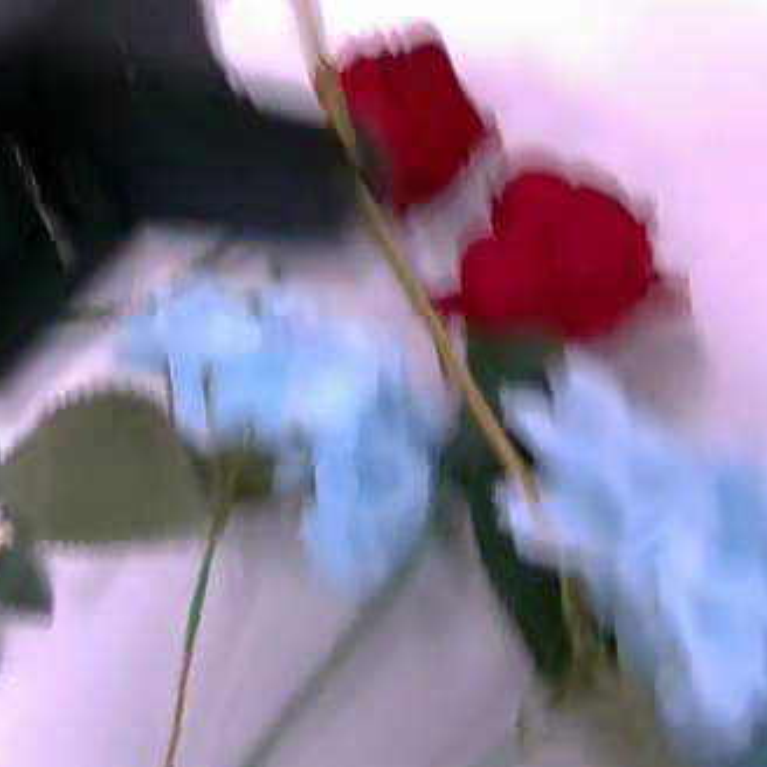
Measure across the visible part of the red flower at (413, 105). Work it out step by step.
True span ≈ 6.6 cm
Edge pixels: (387, 45), (449, 183)
Span in pixels = √((449 - 387)² + (183 - 45)²) = 151 px
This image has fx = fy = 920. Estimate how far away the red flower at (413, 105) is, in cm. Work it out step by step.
Depth = focal length × true span / span in pixels = 920 × 6.6 / 151 = 40.2 cm
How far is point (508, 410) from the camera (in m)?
0.309
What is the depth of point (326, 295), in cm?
45.3
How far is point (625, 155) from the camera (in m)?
0.395
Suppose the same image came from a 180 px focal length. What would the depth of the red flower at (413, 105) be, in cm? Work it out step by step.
Depth = focal length × true span / span in pixels = 180 × 6.6 / 151 = 7.9 cm
